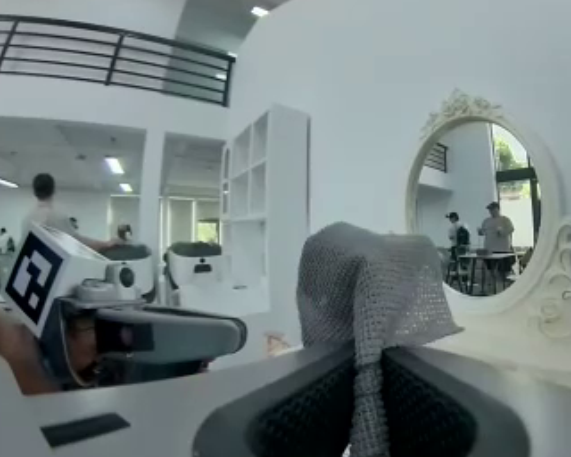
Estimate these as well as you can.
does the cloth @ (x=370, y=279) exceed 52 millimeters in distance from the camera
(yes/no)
Yes.
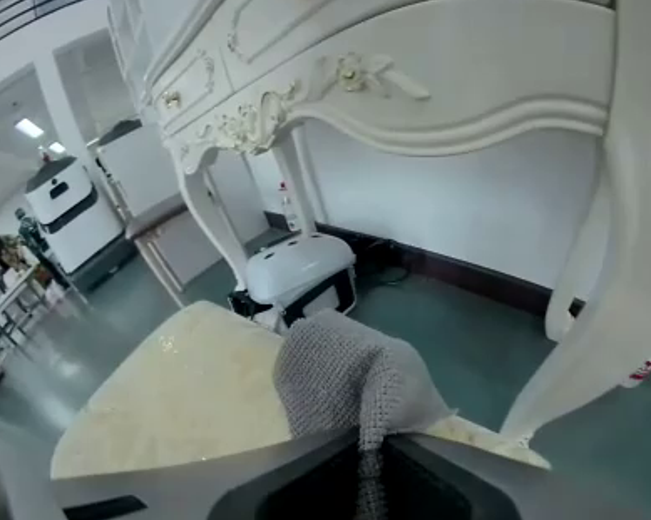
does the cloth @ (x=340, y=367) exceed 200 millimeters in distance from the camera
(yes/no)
No.
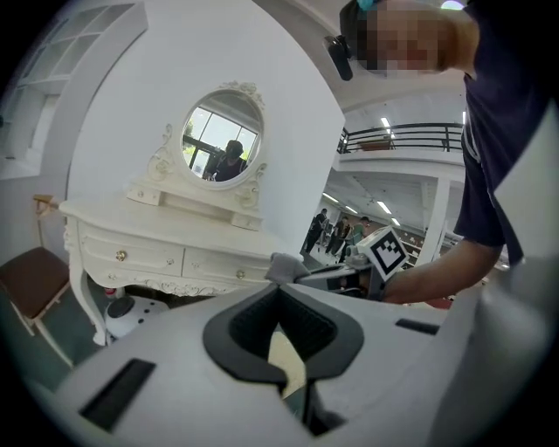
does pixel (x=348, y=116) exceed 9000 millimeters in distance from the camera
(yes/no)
No.
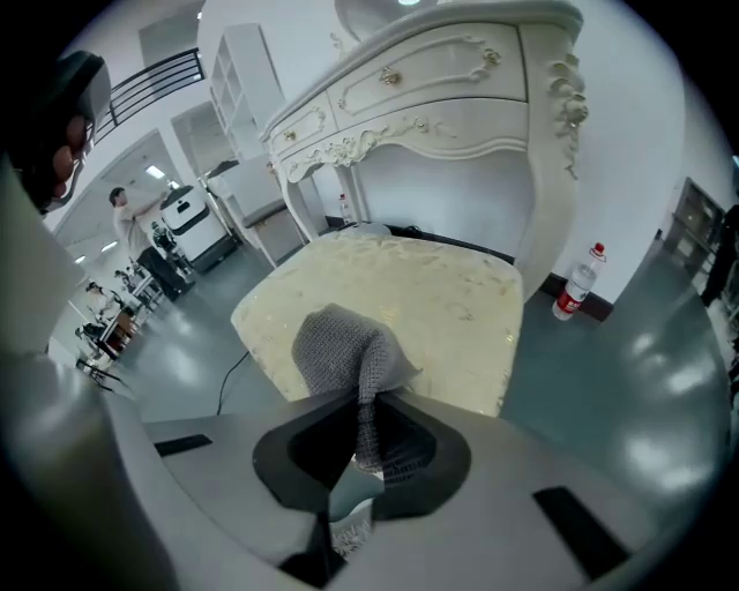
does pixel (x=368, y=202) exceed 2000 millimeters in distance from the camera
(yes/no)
No.
